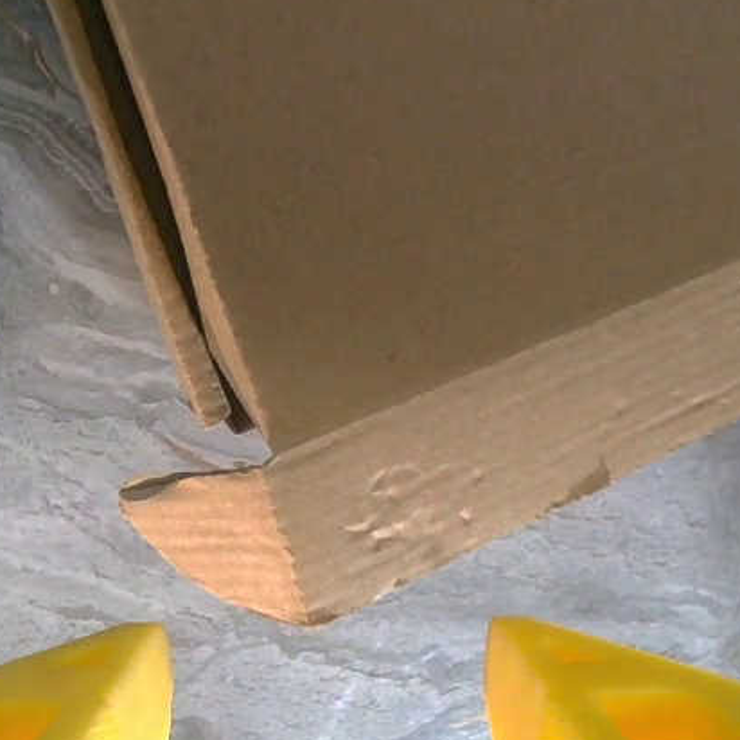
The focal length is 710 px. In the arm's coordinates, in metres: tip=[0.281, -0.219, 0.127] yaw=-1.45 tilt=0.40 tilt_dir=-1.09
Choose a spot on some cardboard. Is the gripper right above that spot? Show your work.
Cardboard: pixel (611, 275)
Spot straight below the gripper: (170, 405)
Offset right in the image: about 0.073 m
Offset up in the image: about 0.042 m
Image right, in the arm's axes = (cos(yaw), sin(yaw)) = (cos(-1.45), sin(-1.45)) = (0.121, -0.993)
Image up, in the arm's axes = (-sin(yaw), cos(yaw)) = (0.993, 0.121)
Move = offset right * image right + offset up * image up = 0.073 * (0.121, -0.993) + 0.042 * (0.993, 0.121) = (0.051, -0.067) m
Target = tip + move = (0.281, -0.219) + (0.051, -0.067) = (0.332, -0.286) m
Length of the move = sqrt(0.051^2 + (-0.067)^2) = 0.084 m
Lined up (within 0.02 m)? 0.084 >= 0.02, so no
